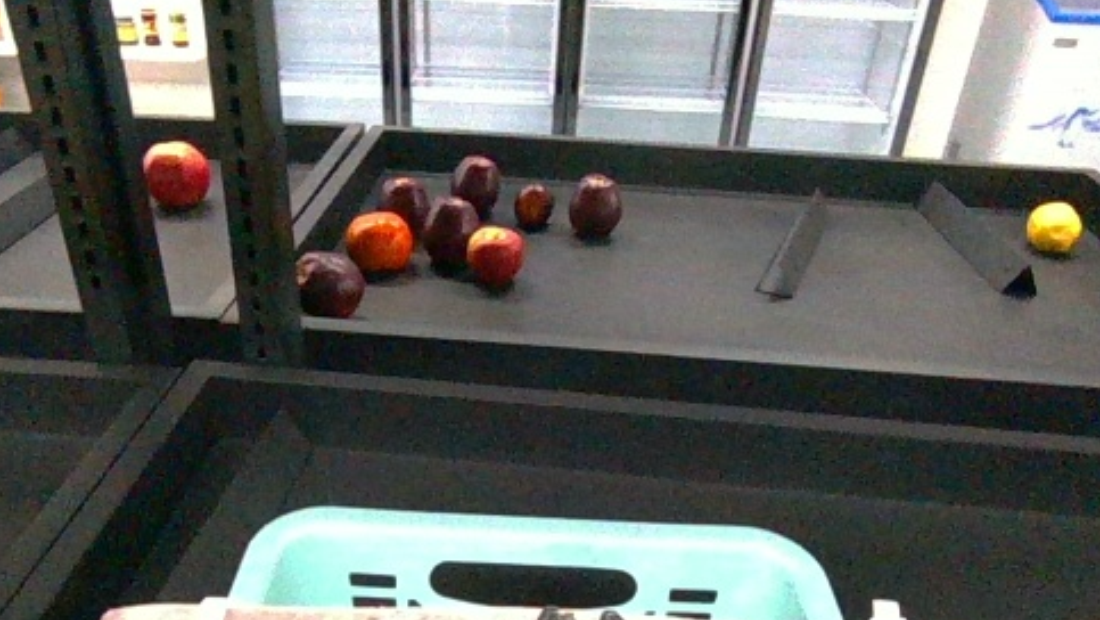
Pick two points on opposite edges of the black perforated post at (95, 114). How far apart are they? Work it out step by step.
True size ≈ 7.9 cm
Endpoints: (40, 129), (130, 105)
Apparent size = √((130 − 40)² + (129 − 105)²) = 93 px
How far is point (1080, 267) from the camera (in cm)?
137.9
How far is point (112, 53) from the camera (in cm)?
75.5
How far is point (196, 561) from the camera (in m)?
0.69
